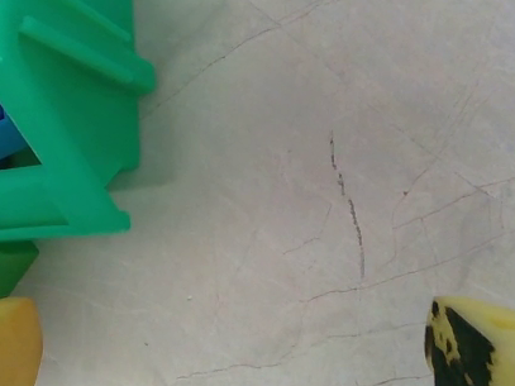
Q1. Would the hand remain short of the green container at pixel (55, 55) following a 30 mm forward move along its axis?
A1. Yes.

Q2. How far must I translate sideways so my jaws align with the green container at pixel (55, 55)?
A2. 49 mm left or so.

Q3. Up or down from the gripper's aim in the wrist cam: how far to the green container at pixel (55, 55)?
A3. Should be 32 mm up.

